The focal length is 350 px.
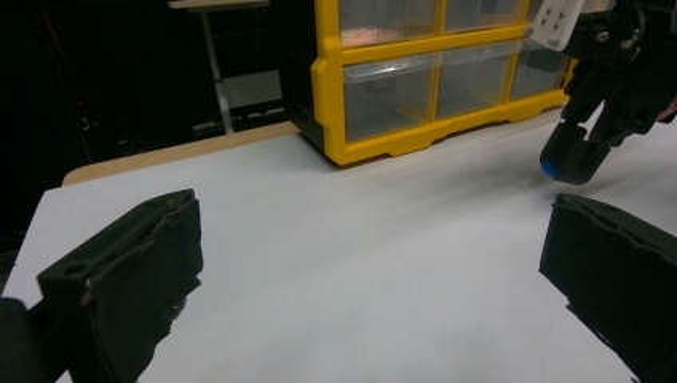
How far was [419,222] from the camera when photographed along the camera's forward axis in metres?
0.294

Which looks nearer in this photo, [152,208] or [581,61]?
[152,208]

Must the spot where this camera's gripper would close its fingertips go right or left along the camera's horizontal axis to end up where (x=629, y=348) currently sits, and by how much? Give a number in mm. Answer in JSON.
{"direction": "right", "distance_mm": 49}

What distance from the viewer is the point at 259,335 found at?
0.686 ft

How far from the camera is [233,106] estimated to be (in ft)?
5.398

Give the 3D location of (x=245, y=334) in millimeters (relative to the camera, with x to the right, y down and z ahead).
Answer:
(-57, 87, 211)

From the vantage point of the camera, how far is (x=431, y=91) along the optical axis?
38.7 centimetres

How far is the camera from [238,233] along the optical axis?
293mm

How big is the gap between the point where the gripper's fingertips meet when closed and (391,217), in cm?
19.2

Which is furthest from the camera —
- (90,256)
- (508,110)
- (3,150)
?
(3,150)

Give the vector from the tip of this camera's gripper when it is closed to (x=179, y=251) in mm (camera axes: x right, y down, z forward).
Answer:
(-47, 6, -33)

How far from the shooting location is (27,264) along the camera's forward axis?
0.274 meters

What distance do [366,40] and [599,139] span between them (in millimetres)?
210

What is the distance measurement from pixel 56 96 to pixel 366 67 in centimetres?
130.4

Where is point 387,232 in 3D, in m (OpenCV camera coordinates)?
(0.040, 0.033, 0.285)

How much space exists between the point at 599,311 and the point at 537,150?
0.369m

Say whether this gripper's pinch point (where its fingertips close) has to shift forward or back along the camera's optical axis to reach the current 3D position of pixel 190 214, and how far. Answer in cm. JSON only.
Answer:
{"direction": "back", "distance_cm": 2.9}

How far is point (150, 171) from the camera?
39.1 centimetres

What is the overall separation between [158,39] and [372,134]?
1.597 metres

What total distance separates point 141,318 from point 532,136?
461 mm

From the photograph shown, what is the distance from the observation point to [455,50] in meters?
0.371

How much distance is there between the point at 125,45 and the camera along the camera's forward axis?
1.523 m

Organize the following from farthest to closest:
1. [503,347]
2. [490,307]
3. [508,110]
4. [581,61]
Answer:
1. [508,110]
2. [581,61]
3. [490,307]
4. [503,347]

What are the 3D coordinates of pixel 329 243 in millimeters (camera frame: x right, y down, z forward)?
(-7, 41, 277)

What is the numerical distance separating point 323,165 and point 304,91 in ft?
0.268

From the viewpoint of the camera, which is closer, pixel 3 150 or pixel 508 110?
pixel 508 110

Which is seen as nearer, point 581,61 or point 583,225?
point 583,225
